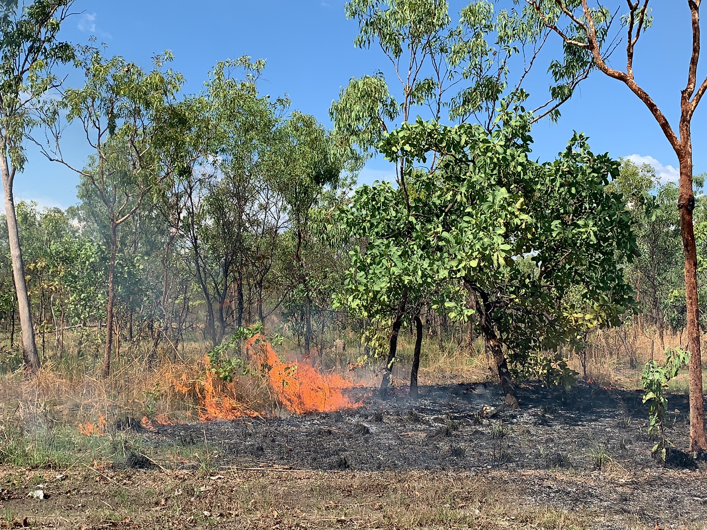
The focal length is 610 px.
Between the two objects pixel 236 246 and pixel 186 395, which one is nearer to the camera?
pixel 186 395

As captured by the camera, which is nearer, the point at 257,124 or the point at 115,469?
the point at 115,469

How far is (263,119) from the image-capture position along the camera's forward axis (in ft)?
51.5

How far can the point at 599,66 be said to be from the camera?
7.98m

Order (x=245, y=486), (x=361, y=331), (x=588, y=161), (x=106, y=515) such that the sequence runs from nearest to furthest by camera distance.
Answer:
(x=106, y=515), (x=245, y=486), (x=588, y=161), (x=361, y=331)

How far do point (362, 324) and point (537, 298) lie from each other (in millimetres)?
8613

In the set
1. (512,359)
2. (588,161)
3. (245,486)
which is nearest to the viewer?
(245,486)

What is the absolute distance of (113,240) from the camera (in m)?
13.4

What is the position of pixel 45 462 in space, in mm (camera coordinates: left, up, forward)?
(3618, -2318, 7137)

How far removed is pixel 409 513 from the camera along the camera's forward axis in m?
5.71

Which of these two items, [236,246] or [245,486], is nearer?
[245,486]

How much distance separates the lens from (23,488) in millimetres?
6348

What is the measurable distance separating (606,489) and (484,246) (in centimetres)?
345

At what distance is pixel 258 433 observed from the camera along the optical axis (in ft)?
30.1

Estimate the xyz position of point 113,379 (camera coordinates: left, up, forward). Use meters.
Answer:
(4.26, -2.02, 10.78)

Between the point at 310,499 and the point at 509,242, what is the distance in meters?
5.25

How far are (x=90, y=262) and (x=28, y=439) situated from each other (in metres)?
10.9

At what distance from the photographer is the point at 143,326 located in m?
18.8

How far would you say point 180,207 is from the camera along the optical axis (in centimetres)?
1597

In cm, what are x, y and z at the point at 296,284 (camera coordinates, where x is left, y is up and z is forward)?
(159, -54, 1717)

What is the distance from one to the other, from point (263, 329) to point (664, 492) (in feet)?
24.1

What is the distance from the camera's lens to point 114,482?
6634 millimetres

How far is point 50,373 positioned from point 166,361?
2.16 m
